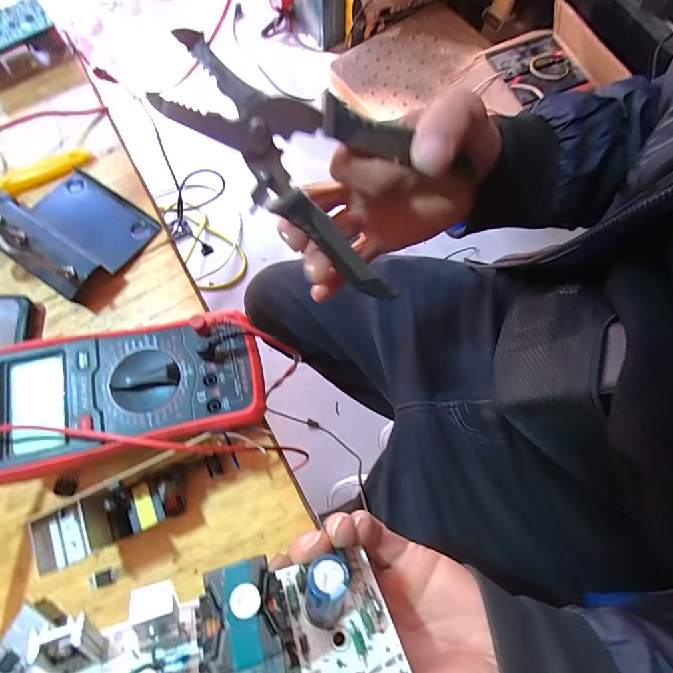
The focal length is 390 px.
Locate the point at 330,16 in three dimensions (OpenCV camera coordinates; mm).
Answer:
(-16, -901, 1086)

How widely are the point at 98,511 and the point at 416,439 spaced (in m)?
0.27

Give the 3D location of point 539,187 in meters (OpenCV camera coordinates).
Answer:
(0.157, -0.115, 0.298)

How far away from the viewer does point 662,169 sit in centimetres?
23.7

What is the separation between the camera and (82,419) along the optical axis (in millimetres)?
252

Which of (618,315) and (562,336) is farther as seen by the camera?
(562,336)

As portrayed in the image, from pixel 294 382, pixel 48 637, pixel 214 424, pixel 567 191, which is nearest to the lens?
pixel 48 637

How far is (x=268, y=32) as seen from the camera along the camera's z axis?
114.2 centimetres

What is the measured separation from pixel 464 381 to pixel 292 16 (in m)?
1.26

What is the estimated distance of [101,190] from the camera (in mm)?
356

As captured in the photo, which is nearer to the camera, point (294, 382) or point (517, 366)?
point (517, 366)

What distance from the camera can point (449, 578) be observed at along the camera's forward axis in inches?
8.48

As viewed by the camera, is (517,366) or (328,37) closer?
(517,366)

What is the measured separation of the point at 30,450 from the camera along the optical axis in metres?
0.25

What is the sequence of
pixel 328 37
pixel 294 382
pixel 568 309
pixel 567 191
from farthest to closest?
pixel 328 37, pixel 294 382, pixel 568 309, pixel 567 191

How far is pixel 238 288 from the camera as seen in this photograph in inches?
36.38

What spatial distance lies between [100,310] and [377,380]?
295 mm

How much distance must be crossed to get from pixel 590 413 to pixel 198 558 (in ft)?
0.98

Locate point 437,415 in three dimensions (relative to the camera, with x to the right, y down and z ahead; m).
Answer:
(0.106, 0.083, 0.405)

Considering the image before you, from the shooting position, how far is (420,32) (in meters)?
1.03

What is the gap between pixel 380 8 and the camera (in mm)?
1045

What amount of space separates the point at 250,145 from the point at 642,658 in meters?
0.32

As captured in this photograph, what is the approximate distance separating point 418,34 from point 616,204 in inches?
40.76
